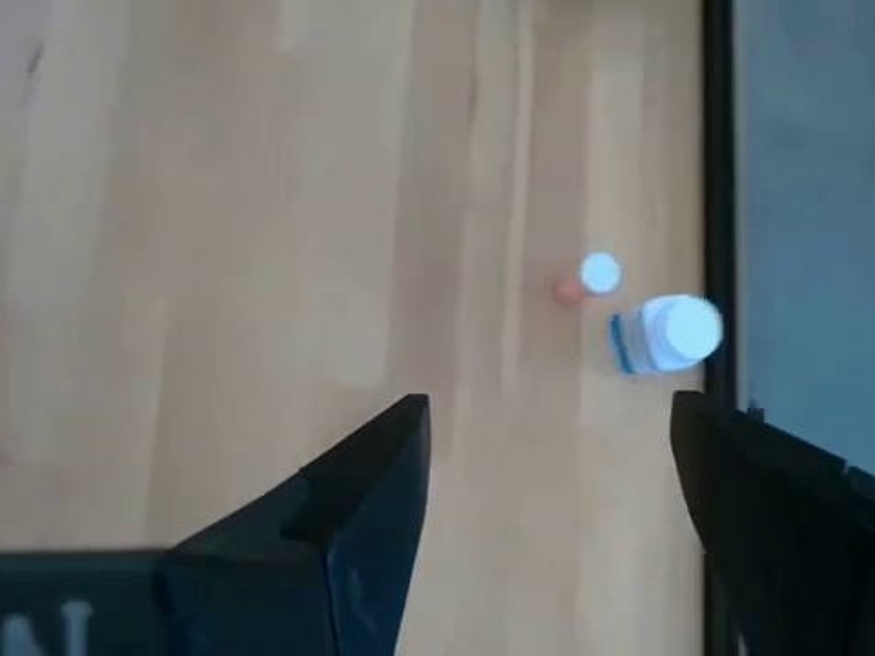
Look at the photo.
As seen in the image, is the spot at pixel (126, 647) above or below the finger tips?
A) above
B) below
B)
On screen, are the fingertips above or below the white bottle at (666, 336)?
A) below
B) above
A)
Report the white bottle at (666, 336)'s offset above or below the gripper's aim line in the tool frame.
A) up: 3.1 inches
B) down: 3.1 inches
B)
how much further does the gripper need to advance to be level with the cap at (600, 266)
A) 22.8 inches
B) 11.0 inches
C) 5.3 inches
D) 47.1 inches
B)
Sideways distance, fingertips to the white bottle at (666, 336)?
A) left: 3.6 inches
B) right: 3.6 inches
B)
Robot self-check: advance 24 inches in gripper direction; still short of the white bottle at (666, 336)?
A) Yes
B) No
B)
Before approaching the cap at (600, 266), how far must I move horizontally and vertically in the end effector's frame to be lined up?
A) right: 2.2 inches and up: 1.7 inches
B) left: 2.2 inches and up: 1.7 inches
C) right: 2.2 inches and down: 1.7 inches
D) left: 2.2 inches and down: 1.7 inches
C)
